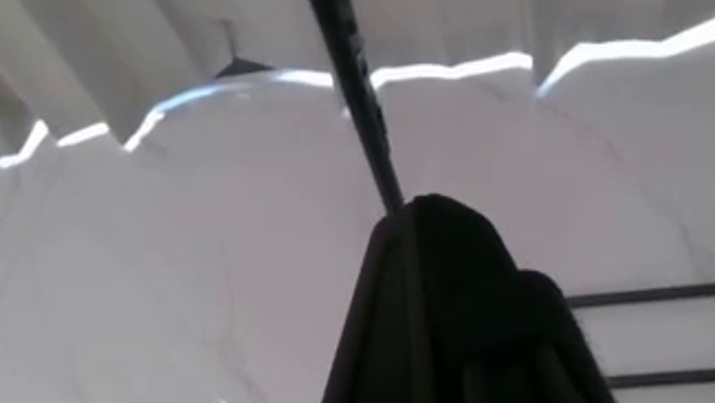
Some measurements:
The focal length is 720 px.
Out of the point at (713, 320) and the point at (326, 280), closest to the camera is the point at (713, 320).
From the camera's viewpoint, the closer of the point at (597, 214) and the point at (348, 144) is the point at (597, 214).
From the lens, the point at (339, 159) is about 1.44 metres away.
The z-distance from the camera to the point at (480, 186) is 1.32 metres.
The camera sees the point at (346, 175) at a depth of 1.41 metres.
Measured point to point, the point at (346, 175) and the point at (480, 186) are 0.26 metres apart.
